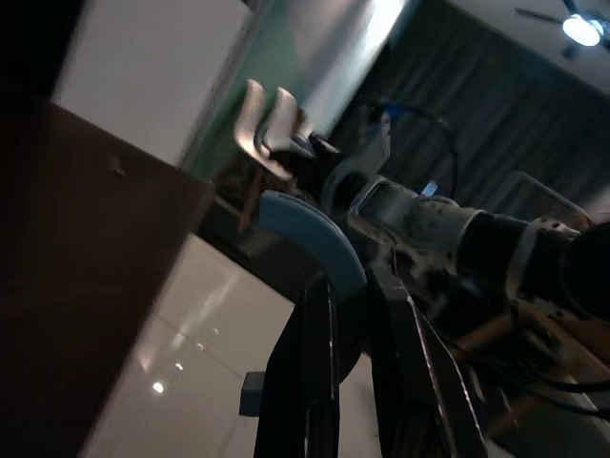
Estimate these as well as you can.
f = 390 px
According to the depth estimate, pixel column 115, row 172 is forty-five centimetres from the camera.
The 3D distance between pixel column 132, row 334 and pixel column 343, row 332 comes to twenty centimetres.
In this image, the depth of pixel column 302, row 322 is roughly eight centimetres.
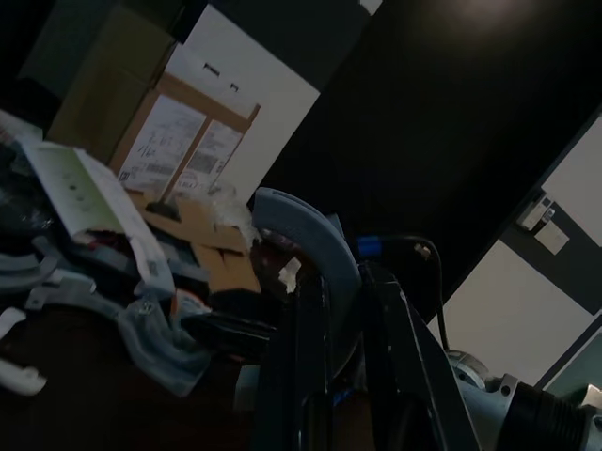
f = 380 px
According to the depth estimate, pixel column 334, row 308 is ten centimetres from the camera.
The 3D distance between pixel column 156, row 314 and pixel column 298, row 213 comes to twenty-five centimetres.
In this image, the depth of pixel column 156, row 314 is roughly thirty centimetres.
